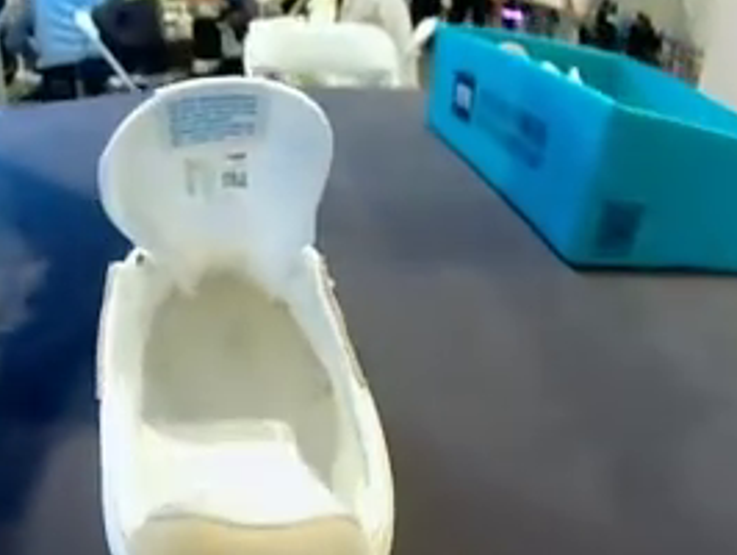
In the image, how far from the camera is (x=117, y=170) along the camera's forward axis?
0.172m

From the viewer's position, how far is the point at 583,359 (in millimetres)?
362

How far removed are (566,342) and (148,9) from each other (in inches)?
99.20

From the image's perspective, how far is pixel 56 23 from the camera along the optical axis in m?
2.625

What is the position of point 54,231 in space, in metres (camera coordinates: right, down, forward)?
(-0.259, -0.047, 0.438)

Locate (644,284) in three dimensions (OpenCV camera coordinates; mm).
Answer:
(236, -4, 461)

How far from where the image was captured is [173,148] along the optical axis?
7.01 inches

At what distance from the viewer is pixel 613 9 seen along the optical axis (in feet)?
20.050

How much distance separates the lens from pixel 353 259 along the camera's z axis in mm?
433

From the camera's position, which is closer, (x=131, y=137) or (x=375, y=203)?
(x=131, y=137)

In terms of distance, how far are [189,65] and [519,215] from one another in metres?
2.633

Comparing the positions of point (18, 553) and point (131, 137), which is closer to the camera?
point (131, 137)

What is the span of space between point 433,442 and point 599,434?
0.102m

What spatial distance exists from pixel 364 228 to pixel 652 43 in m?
7.203

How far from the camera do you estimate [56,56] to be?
107.27 inches

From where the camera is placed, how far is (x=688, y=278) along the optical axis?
19.16 inches

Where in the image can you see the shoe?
[250,462]

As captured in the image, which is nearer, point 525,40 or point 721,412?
point 721,412
